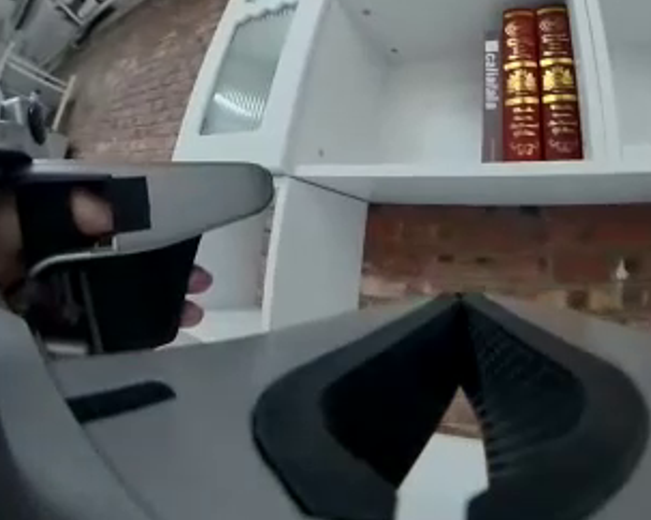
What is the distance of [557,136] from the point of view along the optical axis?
1.009 feet

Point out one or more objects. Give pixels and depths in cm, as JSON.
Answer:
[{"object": "door", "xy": [261, 37], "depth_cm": 53.0}]

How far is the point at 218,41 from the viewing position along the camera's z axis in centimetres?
59.7

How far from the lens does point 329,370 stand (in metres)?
0.083

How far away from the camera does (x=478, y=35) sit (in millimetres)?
443

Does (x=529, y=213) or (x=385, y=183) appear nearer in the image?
(x=385, y=183)

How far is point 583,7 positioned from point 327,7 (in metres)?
0.404

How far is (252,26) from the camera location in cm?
55.5

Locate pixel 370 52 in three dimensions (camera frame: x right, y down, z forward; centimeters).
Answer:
(6.5, -40.2, 56.0)

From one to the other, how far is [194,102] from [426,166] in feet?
1.619

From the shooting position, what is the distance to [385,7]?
17.45 inches

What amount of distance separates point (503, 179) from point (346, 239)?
1.090 feet

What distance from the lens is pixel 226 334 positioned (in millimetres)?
578

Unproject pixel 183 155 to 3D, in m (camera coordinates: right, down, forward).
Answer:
(-0.268, -0.171, 0.605)

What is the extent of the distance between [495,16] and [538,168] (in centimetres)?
33.3

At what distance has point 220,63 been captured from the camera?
58.4 cm

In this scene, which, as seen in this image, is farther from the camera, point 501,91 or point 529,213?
point 529,213

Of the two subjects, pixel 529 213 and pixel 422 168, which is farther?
pixel 529 213
